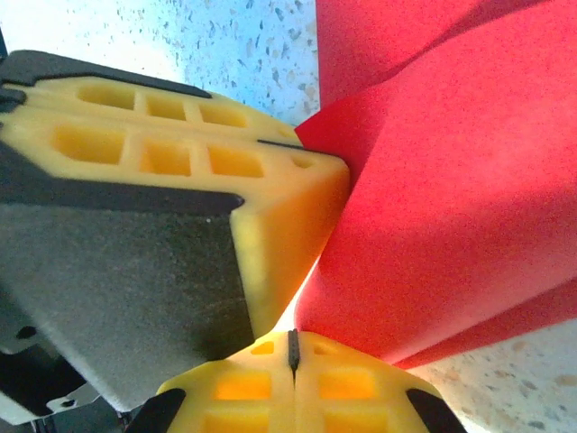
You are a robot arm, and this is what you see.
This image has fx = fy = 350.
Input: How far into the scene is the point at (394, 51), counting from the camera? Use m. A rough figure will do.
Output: 0.07m
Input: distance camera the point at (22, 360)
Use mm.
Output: 68mm
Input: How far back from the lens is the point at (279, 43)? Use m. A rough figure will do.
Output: 0.09m
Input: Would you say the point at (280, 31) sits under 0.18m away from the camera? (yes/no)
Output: yes
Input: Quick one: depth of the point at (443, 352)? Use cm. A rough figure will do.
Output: 7cm
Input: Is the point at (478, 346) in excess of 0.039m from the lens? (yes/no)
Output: yes
